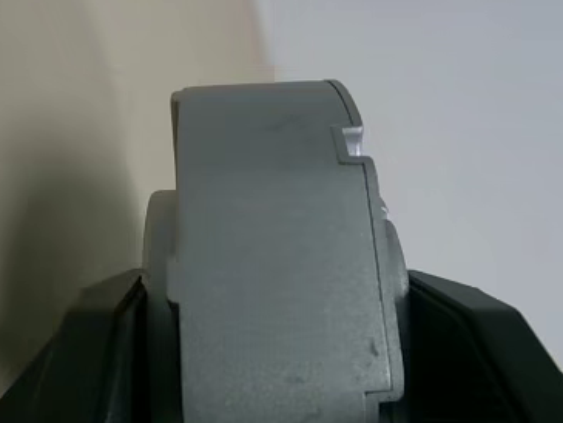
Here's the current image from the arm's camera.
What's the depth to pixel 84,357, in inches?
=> 2.6 in.
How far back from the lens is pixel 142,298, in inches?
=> 3.3 in.
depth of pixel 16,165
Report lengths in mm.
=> 123 mm.
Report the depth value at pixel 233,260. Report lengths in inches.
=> 3.2 in.
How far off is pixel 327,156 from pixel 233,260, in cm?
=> 2.2 cm.
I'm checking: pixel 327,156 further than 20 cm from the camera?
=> No.
